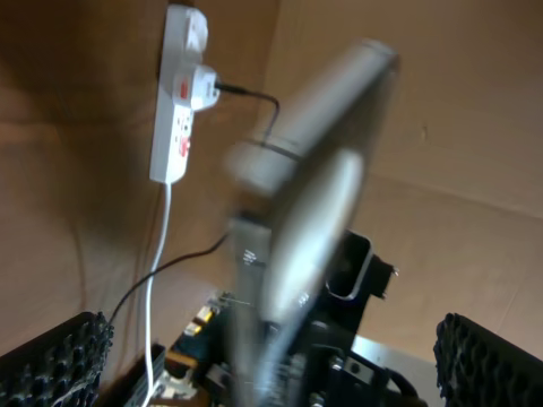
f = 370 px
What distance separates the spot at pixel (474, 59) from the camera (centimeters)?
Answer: 69.7 cm
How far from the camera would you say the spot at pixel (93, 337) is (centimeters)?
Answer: 9.6 cm
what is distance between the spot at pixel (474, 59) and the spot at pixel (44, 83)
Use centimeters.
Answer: 72.5 cm
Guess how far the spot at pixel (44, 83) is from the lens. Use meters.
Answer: 0.280 m
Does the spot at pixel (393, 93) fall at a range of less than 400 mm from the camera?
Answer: No
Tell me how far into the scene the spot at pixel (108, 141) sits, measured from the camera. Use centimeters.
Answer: 37.2 cm
